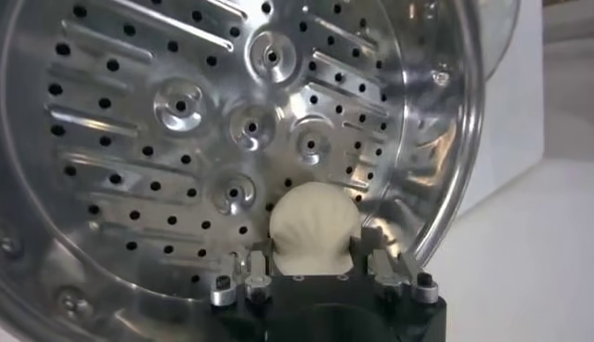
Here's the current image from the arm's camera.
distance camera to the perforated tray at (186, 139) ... 211 millimetres
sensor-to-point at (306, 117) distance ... 240 millimetres
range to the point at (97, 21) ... 172 millimetres
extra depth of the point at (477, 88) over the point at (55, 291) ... 39 millimetres
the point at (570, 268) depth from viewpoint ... 440 millimetres
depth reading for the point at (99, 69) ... 179 millimetres
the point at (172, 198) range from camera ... 218 millimetres
